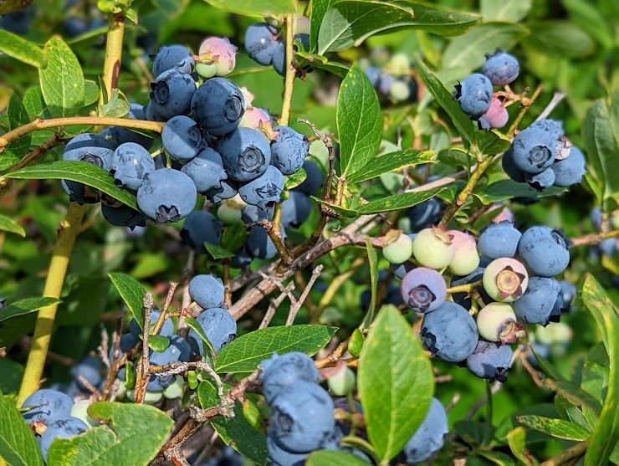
Prompt: What does the pink-tinged berry @ (498,324) measure across? Reply in plain English.
Response: That'd be about 1.1 centimetres.

Prompt: Width across the green leaf @ (394,382), please. Reply in plain English.
Response: About 1.6 centimetres.

Prompt: For my lab report, what is the width of the berry stem @ (50,291)? Reply in plain English.
Response: Something like 0.5 centimetres.

Prompt: Let me know the depth of the pink-tinged berry @ (498,324). Reply in plain English.
Response: Close to 28.2 centimetres.

